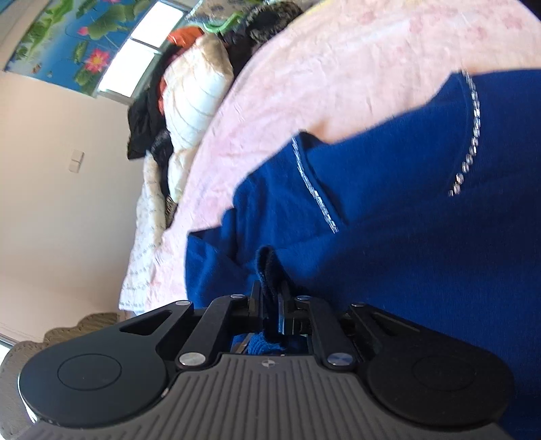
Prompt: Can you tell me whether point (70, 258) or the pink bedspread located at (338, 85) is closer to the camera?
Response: pink bedspread located at (338, 85)

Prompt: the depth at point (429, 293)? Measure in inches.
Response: 4.4

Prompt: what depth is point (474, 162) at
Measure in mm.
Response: 103

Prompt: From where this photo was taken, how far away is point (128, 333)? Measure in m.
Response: 0.062

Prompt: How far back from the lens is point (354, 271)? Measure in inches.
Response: 5.9

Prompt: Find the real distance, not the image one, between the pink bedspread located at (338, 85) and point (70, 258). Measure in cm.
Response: 225.4

